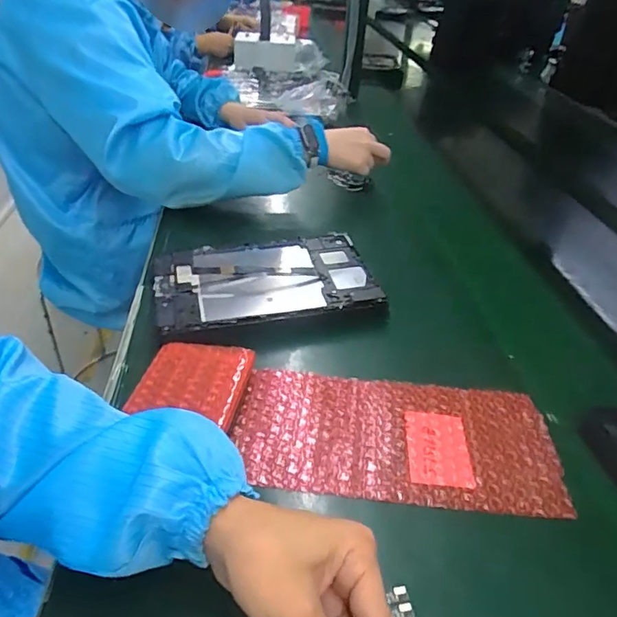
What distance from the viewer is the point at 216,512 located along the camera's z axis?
0.262 meters

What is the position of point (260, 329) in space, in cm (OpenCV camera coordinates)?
(-4.8, 2.1, 49.7)

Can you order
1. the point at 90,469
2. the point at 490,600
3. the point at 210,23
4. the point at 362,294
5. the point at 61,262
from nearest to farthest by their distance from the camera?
the point at 90,469, the point at 490,600, the point at 362,294, the point at 61,262, the point at 210,23

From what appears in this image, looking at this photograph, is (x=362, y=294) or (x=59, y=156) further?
(x=59, y=156)

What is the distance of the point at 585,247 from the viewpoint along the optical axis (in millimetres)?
824

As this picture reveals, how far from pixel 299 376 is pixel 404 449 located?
0.375ft

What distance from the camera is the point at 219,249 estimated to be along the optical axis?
23.28 inches

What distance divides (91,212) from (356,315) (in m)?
0.579

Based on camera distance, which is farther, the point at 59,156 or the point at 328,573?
the point at 59,156

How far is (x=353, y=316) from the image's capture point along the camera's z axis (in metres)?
0.512

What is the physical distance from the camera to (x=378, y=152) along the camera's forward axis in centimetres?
73.0

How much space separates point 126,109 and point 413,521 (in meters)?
0.607

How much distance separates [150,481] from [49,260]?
82.7cm

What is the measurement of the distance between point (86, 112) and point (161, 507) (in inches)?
24.75

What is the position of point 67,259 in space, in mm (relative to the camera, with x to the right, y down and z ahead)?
(-446, -91, 919)

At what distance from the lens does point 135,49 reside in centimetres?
67.6

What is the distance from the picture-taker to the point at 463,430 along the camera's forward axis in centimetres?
41.7

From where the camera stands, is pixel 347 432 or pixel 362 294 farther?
pixel 362 294

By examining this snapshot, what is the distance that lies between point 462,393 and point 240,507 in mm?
254

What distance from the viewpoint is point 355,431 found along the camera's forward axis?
414mm

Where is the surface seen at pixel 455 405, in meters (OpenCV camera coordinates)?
(0.130, 0.085, 0.437)

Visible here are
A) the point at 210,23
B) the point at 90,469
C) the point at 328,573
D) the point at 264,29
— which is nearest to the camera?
the point at 328,573

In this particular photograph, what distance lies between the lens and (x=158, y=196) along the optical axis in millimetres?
679
